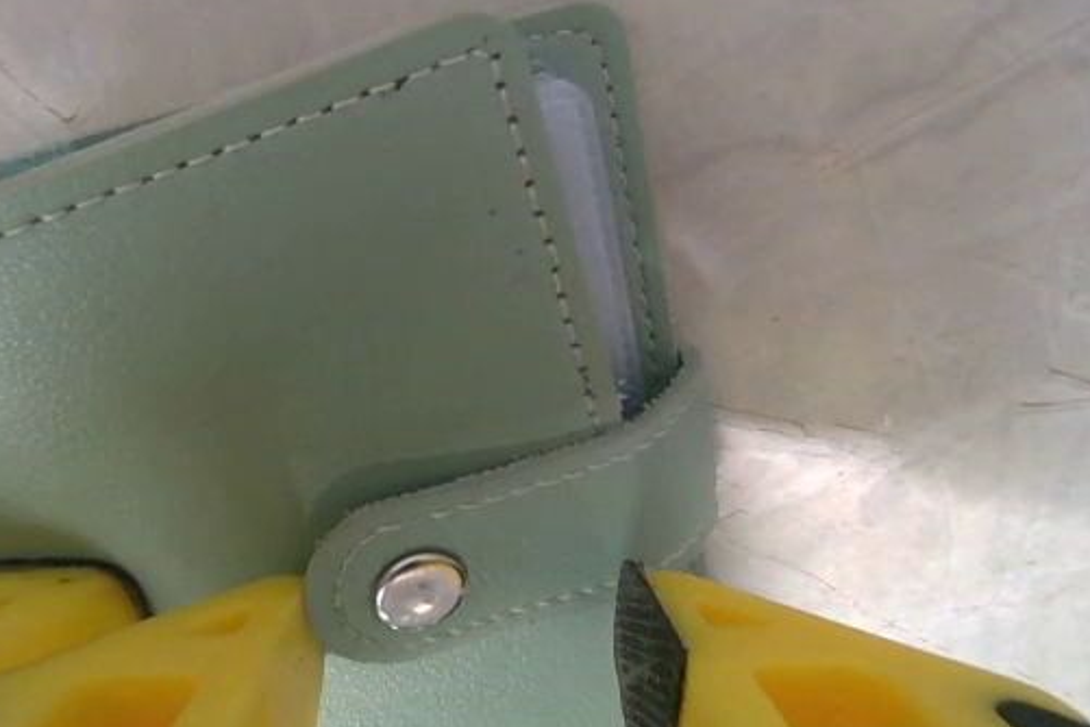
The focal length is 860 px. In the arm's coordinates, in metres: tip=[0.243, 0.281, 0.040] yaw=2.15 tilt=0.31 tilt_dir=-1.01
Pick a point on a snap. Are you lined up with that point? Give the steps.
Snap: at (420, 590)
Where the gripper would land: (473, 617)
Error right in the picture ≈ -0.004 m
Error up in the picture ≈ 0.006 m
Picture right, in the arm's axes = (cos(yaw), sin(yaw)) = (cos(2.15), sin(2.15)) = (-0.547, 0.837)
Picture up, in the arm's axes = (-sin(yaw), cos(yaw)) = (-0.837, -0.547)
Move = error right * picture right + error up * picture up = -0.004 * (-0.547, 0.837) + 0.006 * (-0.837, -0.547) = (-0.003, -0.007) m
New position = tip + move = (0.243, 0.281) + (-0.003, -0.007) = (0.240, 0.274) m
Distance to move = sqrt((-0.003)^2 + (-0.007)^2) = 0.008 m
Lined up (within 0.02 m)? 0.008 < 0.02, so yes
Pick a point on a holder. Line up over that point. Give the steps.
Holder: at (207, 358)
Where the gripper would land: (473, 617)
Error right in the picture ≈ -0.023 m
Error up in the picture ≈ 0.033 m
Picture right, in the arm's axes = (cos(yaw), sin(yaw)) = (cos(2.15), sin(2.15)) = (-0.547, 0.837)
Picture up, in the arm's axes = (-sin(yaw), cos(yaw)) = (-0.837, -0.547)
Move = error right * picture right + error up * picture up = -0.023 * (-0.547, 0.837) + 0.033 * (-0.837, -0.547) = (-0.015, -0.037) m
New position = tip + move = (0.243, 0.281) + (-0.015, -0.037) = (0.228, 0.244) m
Distance to move = sqrt((-0.015)^2 + (-0.037)^2) = 0.040 m
Lined up before the move (within 0.02 m)? 0.040 >= 0.02, so no
